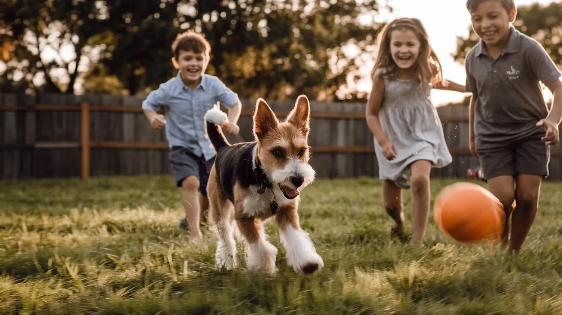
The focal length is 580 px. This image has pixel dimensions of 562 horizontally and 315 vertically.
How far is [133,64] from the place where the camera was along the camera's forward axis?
810 inches

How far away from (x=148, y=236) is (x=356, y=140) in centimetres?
1086

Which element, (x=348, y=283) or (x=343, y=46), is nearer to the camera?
(x=348, y=283)

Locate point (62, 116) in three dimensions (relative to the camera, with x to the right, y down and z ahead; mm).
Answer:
(-5360, -1003, 14195)

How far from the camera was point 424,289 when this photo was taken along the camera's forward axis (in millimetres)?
3393

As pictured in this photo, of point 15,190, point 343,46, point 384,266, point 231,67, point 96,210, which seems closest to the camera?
point 384,266

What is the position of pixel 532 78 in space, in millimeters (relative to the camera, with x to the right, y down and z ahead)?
(2008, -634, 4621)

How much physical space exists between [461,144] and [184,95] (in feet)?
38.8

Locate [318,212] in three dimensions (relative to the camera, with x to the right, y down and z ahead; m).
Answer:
(0.47, 0.68, 7.25)

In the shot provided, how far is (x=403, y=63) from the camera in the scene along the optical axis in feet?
17.1

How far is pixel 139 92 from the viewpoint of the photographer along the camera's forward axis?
24.8m

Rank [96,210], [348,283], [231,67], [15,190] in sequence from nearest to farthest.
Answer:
[348,283] < [96,210] < [15,190] < [231,67]

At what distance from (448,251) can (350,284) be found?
51.8 inches

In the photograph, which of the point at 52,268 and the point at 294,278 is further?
the point at 52,268

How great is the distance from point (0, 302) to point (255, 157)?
1724mm

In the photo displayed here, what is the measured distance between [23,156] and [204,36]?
307 inches

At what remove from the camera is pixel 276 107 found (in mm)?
15039

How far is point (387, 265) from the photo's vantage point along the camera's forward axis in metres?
4.03

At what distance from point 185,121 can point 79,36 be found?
15.0 meters

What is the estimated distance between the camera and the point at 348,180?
13.7 m

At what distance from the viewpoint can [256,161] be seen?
379 cm

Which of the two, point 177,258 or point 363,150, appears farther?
point 363,150

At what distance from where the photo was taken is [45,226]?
615 cm
